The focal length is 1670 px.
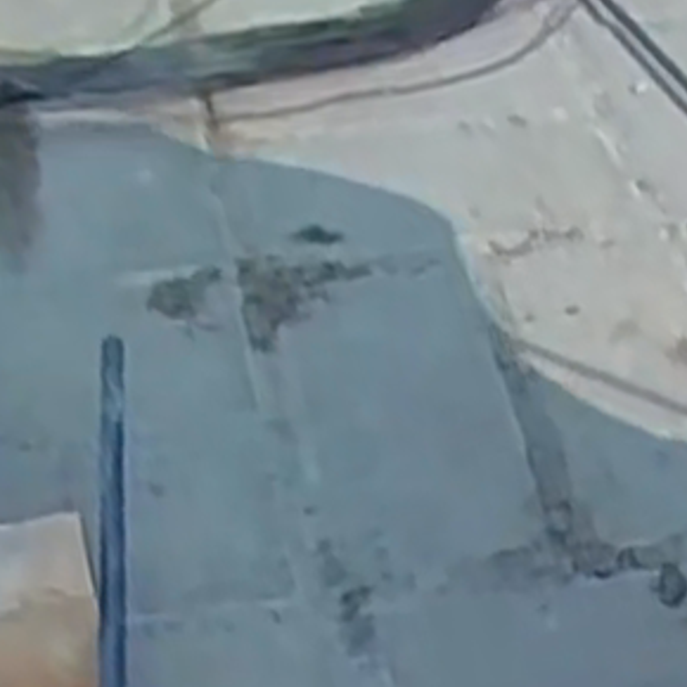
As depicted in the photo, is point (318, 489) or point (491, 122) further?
point (491, 122)

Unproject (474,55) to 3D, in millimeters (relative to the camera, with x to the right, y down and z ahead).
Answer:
(74, -160, 943)

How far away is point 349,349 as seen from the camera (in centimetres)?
76.7

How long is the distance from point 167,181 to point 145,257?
2.63 inches

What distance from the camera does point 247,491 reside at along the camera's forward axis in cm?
70.3

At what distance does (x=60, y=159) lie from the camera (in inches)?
34.67

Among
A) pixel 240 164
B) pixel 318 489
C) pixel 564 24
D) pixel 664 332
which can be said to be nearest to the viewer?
pixel 318 489

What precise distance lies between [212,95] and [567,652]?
395 mm

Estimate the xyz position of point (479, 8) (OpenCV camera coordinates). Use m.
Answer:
(0.078, -0.191, 0.971)

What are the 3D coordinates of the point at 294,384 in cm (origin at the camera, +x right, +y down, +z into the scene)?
(-2.1, 1.9, 74.9)

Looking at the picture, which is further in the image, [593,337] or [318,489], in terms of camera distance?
[593,337]

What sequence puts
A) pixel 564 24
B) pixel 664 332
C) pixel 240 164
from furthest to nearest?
1. pixel 564 24
2. pixel 240 164
3. pixel 664 332

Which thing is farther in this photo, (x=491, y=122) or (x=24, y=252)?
(x=491, y=122)

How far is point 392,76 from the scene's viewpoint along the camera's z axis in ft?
3.038

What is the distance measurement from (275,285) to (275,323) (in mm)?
25

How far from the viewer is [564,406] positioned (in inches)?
28.89

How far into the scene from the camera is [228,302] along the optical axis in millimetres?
791

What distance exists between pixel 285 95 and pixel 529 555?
34.0 centimetres

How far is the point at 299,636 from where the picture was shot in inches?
25.30

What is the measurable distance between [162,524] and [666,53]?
0.462m

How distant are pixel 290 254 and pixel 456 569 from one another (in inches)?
8.56

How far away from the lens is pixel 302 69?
91.1 cm

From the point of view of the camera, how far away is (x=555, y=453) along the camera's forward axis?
711 mm
